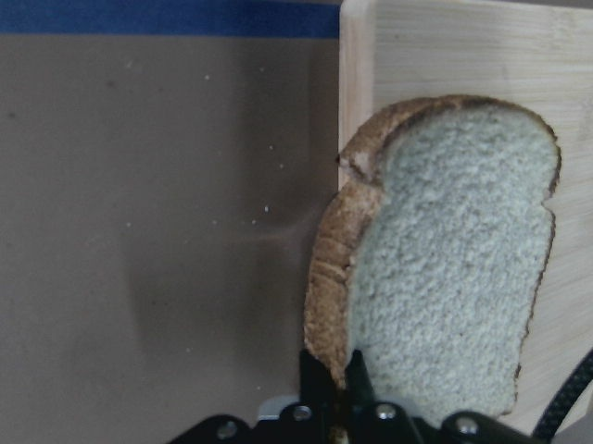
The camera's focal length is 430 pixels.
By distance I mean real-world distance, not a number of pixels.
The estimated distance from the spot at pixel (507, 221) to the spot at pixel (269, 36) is 97 millimeters.
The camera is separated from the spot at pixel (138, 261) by 127 millimeters.
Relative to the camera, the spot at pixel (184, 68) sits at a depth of 119 millimeters.
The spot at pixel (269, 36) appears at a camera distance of 128 millimeters.
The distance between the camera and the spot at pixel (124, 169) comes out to 119 millimeters.
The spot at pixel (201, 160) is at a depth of 128 millimeters.
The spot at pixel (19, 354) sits 118 millimeters from the camera.
